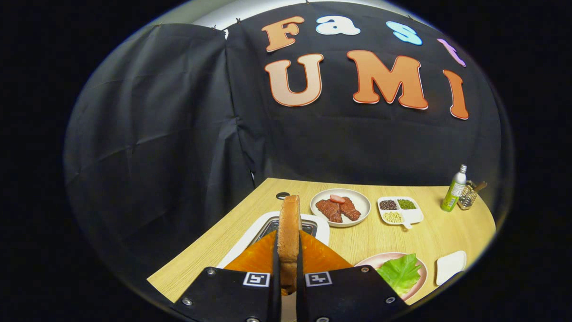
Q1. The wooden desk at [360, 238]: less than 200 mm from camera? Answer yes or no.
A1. no

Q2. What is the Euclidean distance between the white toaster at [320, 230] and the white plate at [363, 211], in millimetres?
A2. 329 mm

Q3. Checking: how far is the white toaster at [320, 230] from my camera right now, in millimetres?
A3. 191 mm

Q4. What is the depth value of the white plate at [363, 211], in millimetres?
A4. 437 mm

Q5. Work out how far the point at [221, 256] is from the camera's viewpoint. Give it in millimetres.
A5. 300 mm

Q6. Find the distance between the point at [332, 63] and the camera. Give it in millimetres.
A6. 574 mm

